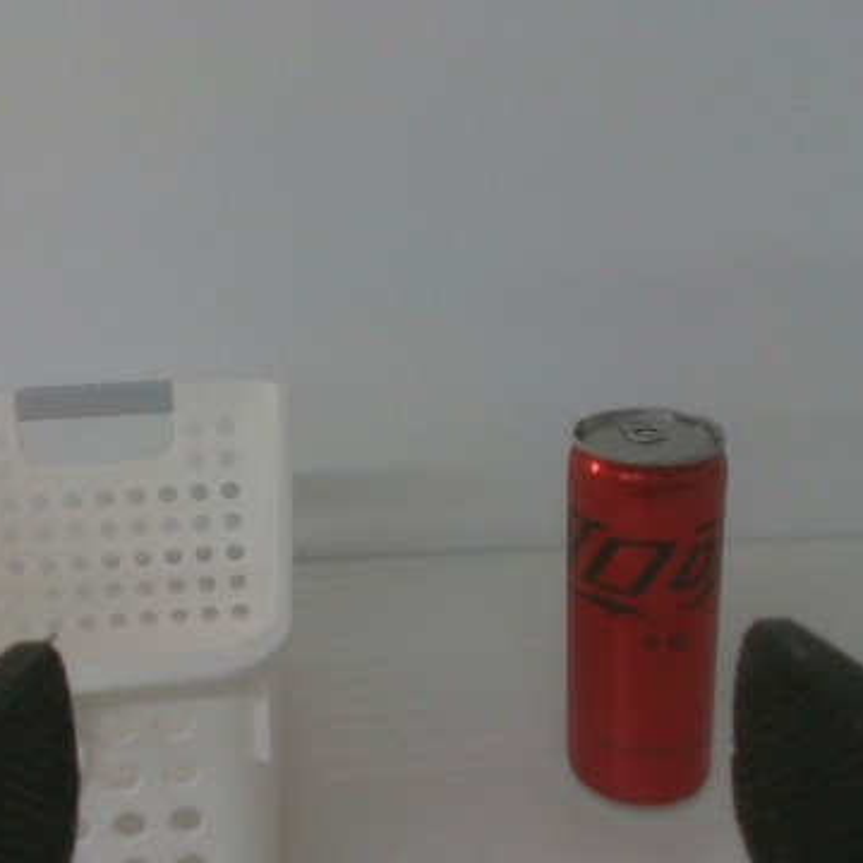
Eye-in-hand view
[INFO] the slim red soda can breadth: 5.5 cm
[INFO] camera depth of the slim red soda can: 39.5 cm
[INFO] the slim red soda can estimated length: 15.8 cm
